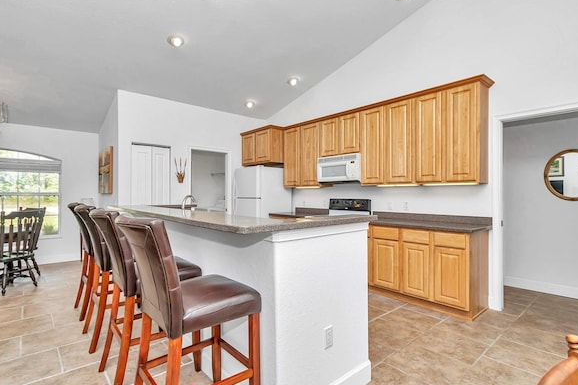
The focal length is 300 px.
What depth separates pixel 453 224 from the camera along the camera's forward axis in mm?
3449

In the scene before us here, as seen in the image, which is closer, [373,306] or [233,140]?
[373,306]

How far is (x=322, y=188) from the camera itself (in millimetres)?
5193

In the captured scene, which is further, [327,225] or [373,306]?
[373,306]

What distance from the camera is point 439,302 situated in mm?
3186

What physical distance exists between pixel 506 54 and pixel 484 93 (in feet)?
1.67

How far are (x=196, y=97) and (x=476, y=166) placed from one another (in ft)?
13.6

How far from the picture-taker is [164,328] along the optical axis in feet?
4.32

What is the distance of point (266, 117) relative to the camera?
6.07 metres

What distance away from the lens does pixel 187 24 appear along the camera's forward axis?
337 centimetres

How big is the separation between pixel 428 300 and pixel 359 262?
1862 millimetres

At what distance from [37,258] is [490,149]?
24.3 feet

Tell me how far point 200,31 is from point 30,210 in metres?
3.60

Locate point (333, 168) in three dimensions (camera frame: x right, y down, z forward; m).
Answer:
(0.67, -0.36, 4.50)

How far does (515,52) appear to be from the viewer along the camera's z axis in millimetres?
3218

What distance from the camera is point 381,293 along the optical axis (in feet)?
12.4

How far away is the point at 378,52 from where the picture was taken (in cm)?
435

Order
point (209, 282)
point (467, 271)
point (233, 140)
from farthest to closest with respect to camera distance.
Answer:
point (233, 140) → point (467, 271) → point (209, 282)

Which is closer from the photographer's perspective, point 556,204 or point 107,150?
point 556,204

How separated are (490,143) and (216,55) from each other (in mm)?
3530

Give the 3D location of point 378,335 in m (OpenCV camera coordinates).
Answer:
(0.79, 1.26, 2.65)

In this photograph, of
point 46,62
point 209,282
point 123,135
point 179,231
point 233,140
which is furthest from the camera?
point 233,140

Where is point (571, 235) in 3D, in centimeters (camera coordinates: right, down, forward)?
(342, 52, 362)
